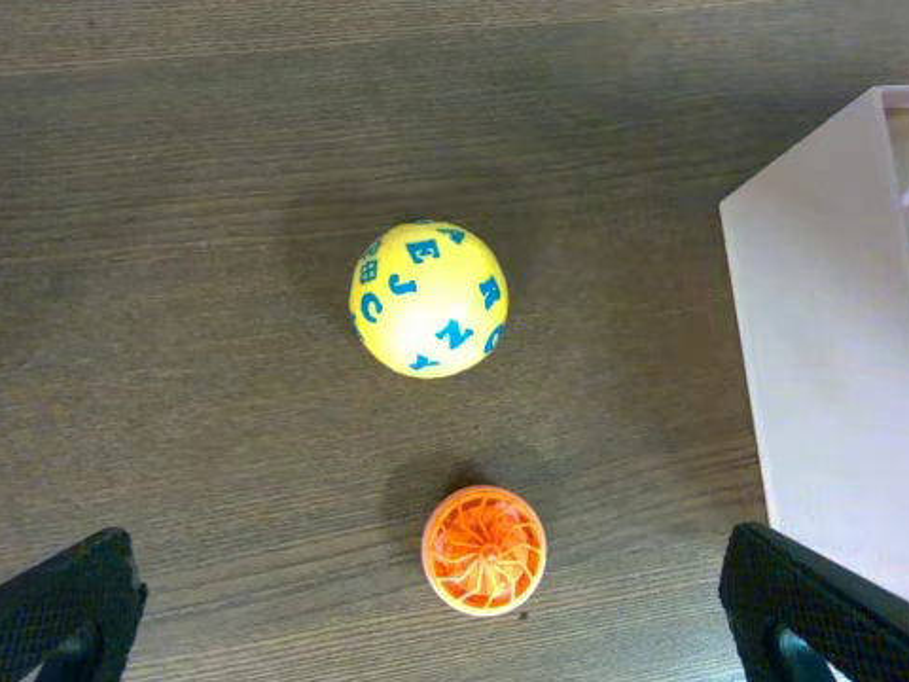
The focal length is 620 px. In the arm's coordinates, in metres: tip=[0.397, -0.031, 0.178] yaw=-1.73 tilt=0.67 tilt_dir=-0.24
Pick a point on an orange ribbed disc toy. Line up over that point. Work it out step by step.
Orange ribbed disc toy: pixel (483, 537)
Where the gripper would land: (410, 505)
Gap right in the picture ≈ 0.030 m
Gap up in the picture ≈ -0.011 m
Picture right, in the arm's axes = (cos(yaw), sin(yaw)) = (cos(-1.73), sin(-1.73)) = (-0.159, -0.987)
Picture up, in the arm's axes = (-sin(yaw), cos(yaw)) = (0.987, -0.159)
Move = gap right · picture right + gap up · picture up = 0.030 · (-0.159, -0.987) + (-0.011) · (0.987, -0.159) = (-0.016, -0.028) m
New position = tip + move = (0.397, -0.031) + (-0.016, -0.028) = (0.381, -0.059) m
Distance to move = √((-0.016)² + (-0.028)²) = 0.032 m
Lined up before moving (within 0.02 m)? 0.032 ≥ 0.02, so no
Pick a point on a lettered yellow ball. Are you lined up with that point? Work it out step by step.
Lettered yellow ball: pixel (428, 302)
Where the gripper would land: (410, 505)
Gap right in the picture ≈ 0.005 m
Gap up in the picture ≈ 0.077 m
Picture right, in the arm's axes = (cos(yaw), sin(yaw)) = (cos(-1.73), sin(-1.73)) = (-0.159, -0.987)
Picture up, in the arm's axes = (-sin(yaw), cos(yaw)) = (0.987, -0.159)
Move = gap right · picture right + gap up · picture up = 0.005 · (-0.159, -0.987) + 0.077 · (0.987, -0.159) = (0.075, -0.017) m
New position = tip + move = (0.397, -0.031) + (0.075, -0.017) = (0.472, -0.048) m
Distance to move = √(0.075² + (-0.017)²) = 0.077 m
Lined up (within 0.02 m)? 0.077 ≥ 0.02, so no
